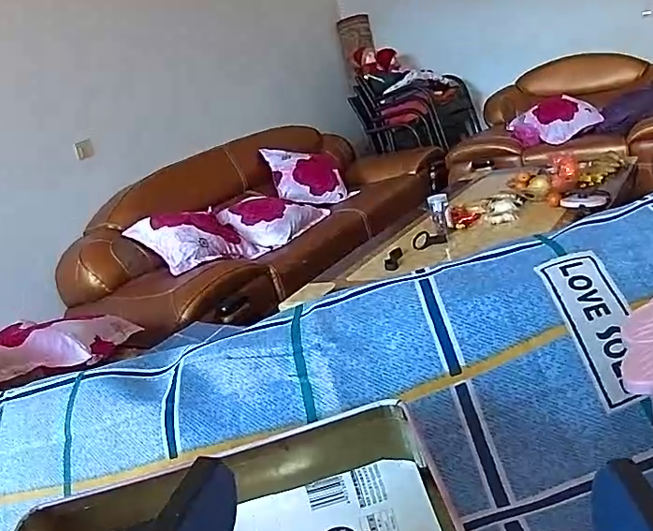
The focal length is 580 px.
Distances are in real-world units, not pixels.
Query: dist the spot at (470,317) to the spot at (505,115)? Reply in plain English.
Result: They're about 3.5 m apart.
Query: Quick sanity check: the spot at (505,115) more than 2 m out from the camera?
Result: yes
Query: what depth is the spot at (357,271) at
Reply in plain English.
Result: The spot at (357,271) sits about 1.6 m away.
